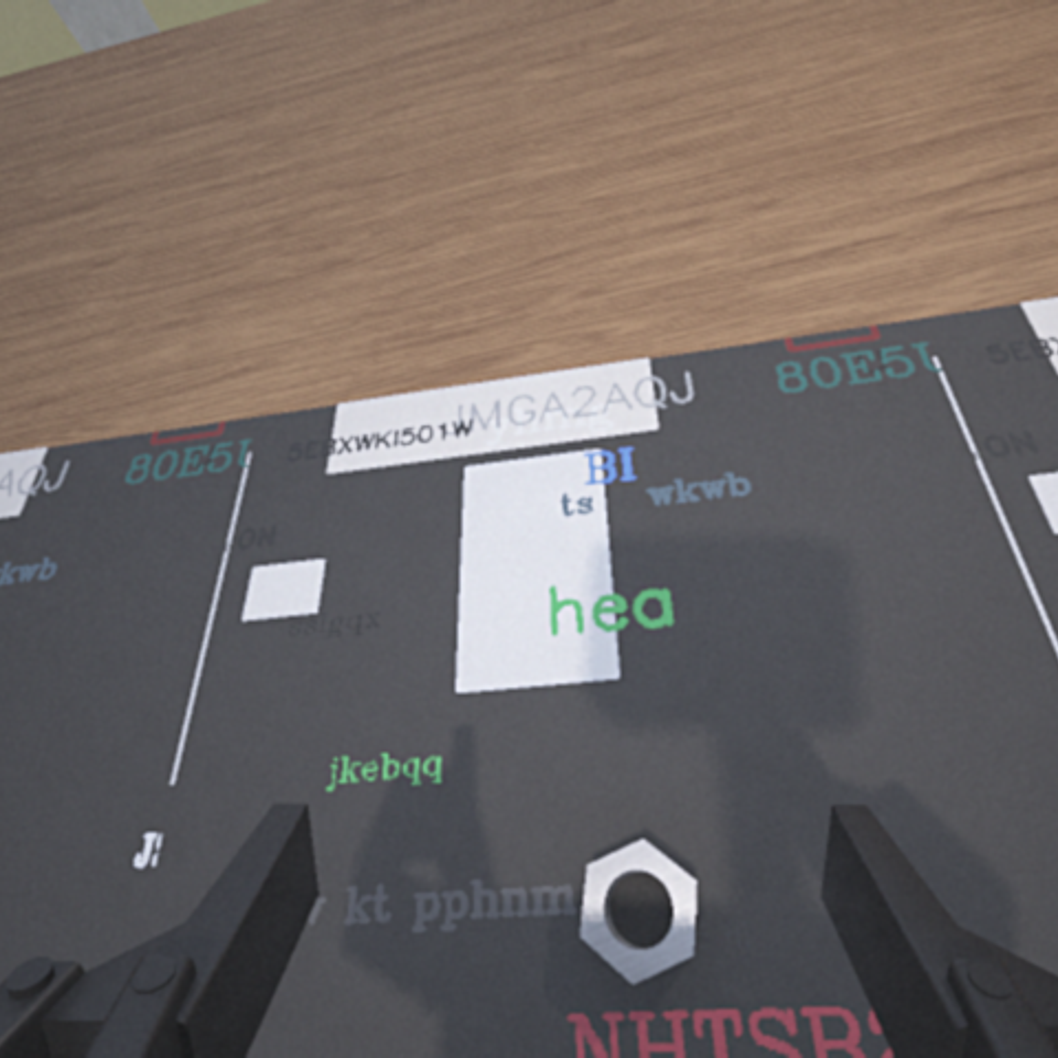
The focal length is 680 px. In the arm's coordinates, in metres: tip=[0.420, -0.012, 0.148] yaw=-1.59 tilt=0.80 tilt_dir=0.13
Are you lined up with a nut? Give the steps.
Nut: at (600, 929)
Spot straight below the gripper: (625, 879)
Error right in the image ≈ -0.006 m
Error up in the image ≈ -0.013 m
Image right, in the arm's axes = (cos(yaw), sin(yaw)) = (cos(-1.59), sin(-1.59)) = (-0.019, -1.000)
Image up, in the arm's axes = (-sin(yaw), cos(yaw)) = (1.000, -0.019)
Move = error right * image right + error up * image up = -0.006 * (-0.019, -1.000) + (-0.013) * (1.000, -0.019) = (-0.013, 0.006) m
Target = tip + move = (0.420, -0.012) + (-0.013, 0.006) = (0.407, -0.006) m
Length of the move = sqrt((-0.013)^2 + 0.006^2) = 0.014 m
Lined up (within 0.02 m)? 0.014 < 0.02, so yes
